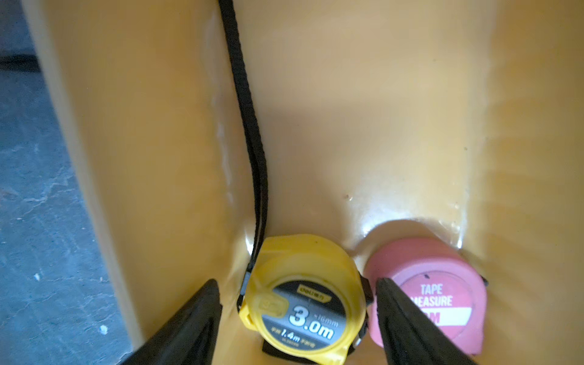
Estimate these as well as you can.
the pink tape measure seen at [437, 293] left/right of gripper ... right
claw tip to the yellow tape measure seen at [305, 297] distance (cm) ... 0.5
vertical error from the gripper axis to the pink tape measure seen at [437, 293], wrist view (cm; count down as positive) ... +0.5
